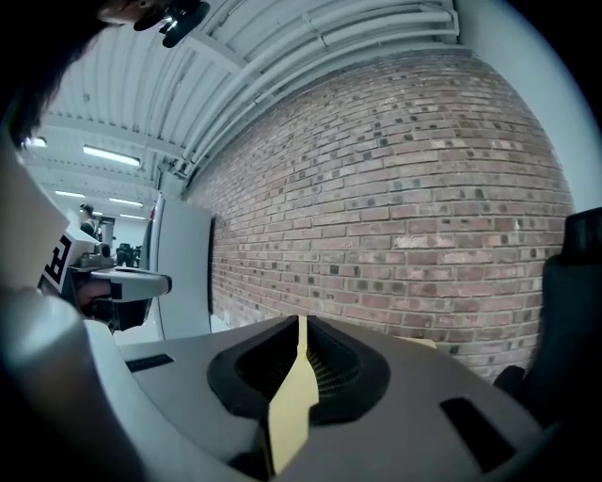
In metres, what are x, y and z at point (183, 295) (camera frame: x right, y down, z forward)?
(-1.120, 0.470, 1.097)

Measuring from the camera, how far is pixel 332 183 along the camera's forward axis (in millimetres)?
668

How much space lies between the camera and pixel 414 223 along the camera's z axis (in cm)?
45.6

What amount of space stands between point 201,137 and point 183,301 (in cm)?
219.6

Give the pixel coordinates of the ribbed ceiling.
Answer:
(310, 57)

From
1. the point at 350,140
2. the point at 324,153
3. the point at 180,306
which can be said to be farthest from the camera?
the point at 180,306

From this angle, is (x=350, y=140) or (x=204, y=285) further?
(x=204, y=285)

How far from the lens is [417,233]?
0.448m

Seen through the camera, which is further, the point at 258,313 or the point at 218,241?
the point at 218,241

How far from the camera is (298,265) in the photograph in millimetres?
746

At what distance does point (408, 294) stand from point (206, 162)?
311.5cm

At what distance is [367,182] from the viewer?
1.868 ft

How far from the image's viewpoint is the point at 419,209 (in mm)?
444

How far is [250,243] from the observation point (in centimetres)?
100.3

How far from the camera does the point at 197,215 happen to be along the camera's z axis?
1241 mm

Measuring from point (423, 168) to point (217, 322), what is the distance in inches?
76.34

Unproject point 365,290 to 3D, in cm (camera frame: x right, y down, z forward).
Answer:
(26.7, 18.4, 54.5)

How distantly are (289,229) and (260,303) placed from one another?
0.536 metres
